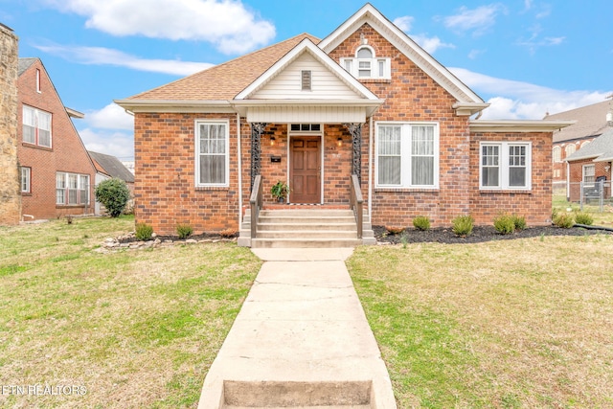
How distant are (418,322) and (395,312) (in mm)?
375

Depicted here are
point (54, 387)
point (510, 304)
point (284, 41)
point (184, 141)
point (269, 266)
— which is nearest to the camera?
point (54, 387)

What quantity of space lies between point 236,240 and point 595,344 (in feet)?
25.9

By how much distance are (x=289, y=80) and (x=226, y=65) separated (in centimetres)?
427

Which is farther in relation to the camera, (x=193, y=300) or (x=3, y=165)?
(x=3, y=165)

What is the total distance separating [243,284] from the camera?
5.80 meters

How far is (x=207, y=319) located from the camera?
438cm

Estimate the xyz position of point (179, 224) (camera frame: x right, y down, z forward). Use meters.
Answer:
(-4.00, 0.63, 10.99)

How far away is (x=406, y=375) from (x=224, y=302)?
109 inches

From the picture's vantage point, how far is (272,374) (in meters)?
3.12

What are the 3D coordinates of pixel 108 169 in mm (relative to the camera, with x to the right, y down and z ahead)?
(-18773, -3364, 33094)

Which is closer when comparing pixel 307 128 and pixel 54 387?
pixel 54 387

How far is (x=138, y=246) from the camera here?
9.39 metres

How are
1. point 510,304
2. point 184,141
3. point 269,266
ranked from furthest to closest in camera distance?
point 184,141
point 269,266
point 510,304

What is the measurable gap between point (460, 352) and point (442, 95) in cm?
990

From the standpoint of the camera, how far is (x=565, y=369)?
3281 millimetres

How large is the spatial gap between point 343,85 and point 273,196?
4.10 m

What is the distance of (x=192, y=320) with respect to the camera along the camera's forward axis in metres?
4.34

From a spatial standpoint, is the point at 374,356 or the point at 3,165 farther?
the point at 3,165

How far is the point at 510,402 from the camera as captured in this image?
2809mm

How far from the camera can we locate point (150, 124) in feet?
36.0

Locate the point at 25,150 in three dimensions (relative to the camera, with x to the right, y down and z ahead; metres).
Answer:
(-14.89, -2.84, 18.47)

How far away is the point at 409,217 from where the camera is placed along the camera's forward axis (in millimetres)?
11609
